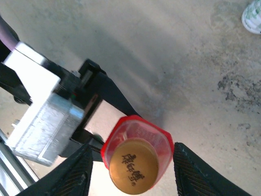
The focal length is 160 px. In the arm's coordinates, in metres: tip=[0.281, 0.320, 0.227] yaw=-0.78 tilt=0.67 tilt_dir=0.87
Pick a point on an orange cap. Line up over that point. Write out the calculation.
Orange cap: pixel (134, 166)
Going straight down, the gripper lands at: (133, 151)
Error right in the image ≈ 0.001 m
Error up in the image ≈ -0.008 m
Image right, in the arm's axes = (cos(yaw), sin(yaw)) = (cos(-0.78), sin(-0.78)) = (0.711, -0.703)
Image up, in the arm's axes = (-sin(yaw), cos(yaw)) = (0.703, 0.711)
Move = error right · image right + error up · image up = 0.001 · (0.711, -0.703) + (-0.008) · (0.703, 0.711) = (-0.005, -0.006) m
Goal = tip + move = (0.281, 0.320) + (-0.005, -0.006) = (0.276, 0.314) m
Distance to move = √((-0.005)² + (-0.006)²) = 0.008 m
Lined up to begin with (within 0.02 m)? 0.008 < 0.02, so yes
